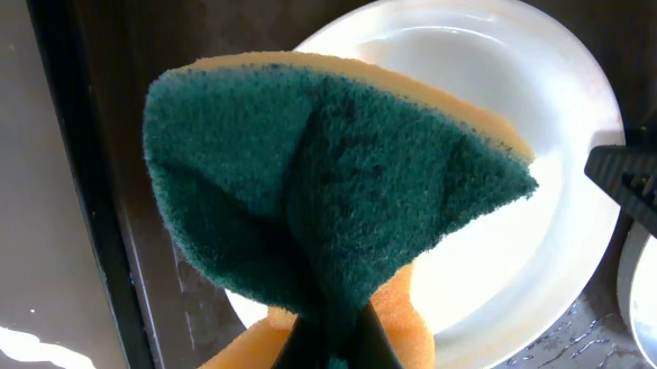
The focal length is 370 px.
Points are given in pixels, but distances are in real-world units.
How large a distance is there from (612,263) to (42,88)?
0.295m

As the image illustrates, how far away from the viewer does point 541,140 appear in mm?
172

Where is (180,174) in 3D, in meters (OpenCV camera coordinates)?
(-0.030, -0.002, 0.076)

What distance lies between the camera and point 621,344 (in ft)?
0.762

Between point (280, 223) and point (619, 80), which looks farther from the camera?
point (619, 80)

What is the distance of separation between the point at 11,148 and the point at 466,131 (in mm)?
165

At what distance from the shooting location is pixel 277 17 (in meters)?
0.144

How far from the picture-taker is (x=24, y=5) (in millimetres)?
129

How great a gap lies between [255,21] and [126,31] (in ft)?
0.156

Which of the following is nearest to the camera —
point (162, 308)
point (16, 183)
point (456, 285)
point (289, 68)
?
point (289, 68)

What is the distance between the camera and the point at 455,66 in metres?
0.156

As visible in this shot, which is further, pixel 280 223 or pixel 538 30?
pixel 538 30

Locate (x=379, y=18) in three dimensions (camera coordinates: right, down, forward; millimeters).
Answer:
(20, -65, 141)

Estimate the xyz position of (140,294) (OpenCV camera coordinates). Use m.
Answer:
(-0.085, 0.050, 0.168)

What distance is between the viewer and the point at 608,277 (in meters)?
0.212

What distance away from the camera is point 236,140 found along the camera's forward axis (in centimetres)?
7.3

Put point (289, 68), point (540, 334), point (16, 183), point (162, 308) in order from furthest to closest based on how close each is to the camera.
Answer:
point (540, 334) → point (162, 308) → point (16, 183) → point (289, 68)

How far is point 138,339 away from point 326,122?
0.535 ft

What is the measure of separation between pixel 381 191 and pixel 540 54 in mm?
128

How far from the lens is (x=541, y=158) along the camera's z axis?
176 millimetres

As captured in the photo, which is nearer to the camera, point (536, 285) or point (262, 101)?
point (262, 101)

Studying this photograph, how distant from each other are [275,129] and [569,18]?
16.2 centimetres

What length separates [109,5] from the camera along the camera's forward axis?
0.134m
